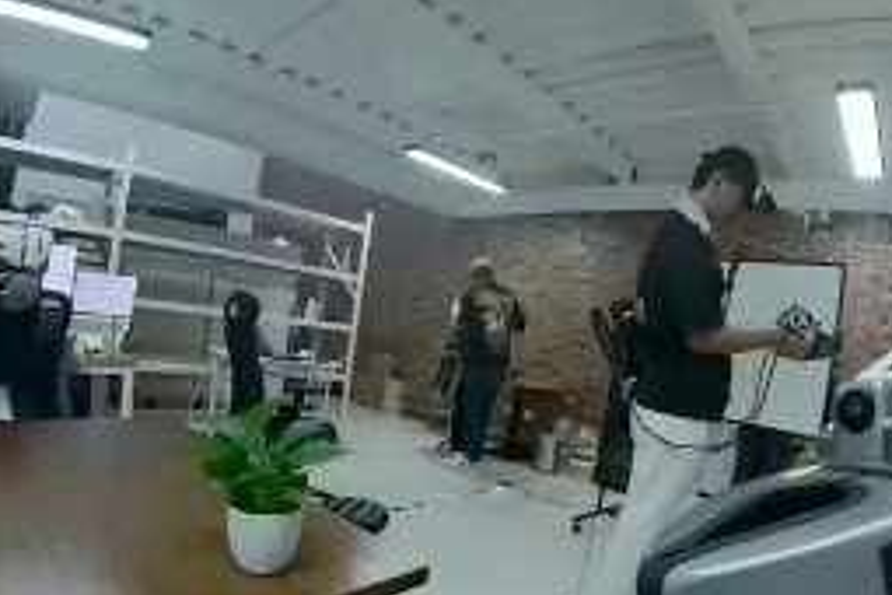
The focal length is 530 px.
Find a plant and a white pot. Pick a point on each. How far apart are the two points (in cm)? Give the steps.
Plant: pixel (253, 470), depth: about 64.2 cm
White pot: pixel (264, 540), depth: about 61.9 cm
Gap across the image: about 8.7 cm
Depth gap = 64.2 - 61.9 = 2.3 cm
Distance = sqrt(gap across the image^2 + depth gap^2) = sqrt(8.7^2 + 2.3^2) = 9.0 cm
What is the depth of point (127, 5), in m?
2.652
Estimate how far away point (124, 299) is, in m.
2.533
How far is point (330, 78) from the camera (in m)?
3.749
